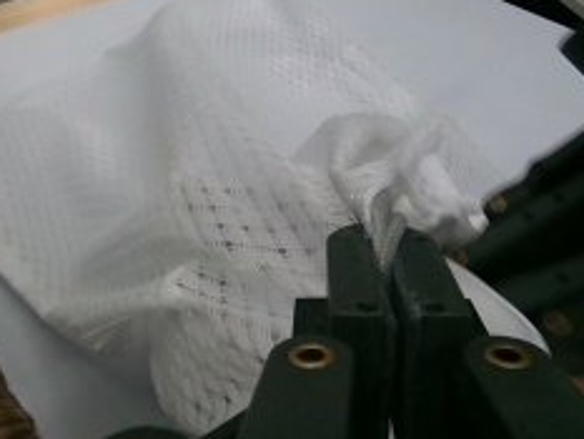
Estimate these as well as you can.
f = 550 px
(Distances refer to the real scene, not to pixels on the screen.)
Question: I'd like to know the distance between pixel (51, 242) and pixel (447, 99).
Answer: Roughly 9.6 inches.

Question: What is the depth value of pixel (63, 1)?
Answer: Roughly 17.5 inches.

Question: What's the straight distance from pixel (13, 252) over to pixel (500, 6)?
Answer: Roughly 15.7 inches.

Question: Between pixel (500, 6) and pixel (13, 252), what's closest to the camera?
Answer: Pixel (13, 252).

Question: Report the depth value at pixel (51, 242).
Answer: Roughly 10.1 inches.

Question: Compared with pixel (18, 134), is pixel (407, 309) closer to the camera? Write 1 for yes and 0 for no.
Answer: 1

